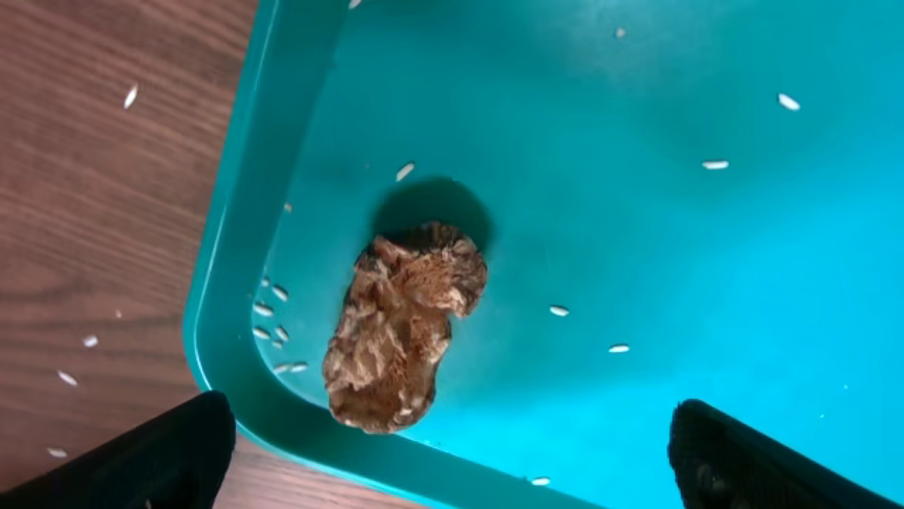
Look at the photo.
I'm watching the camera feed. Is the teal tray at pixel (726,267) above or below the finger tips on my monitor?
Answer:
above
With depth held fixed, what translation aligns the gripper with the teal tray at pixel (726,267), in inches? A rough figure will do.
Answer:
right 3, up 0
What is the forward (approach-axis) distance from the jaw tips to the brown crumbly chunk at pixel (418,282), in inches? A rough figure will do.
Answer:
2
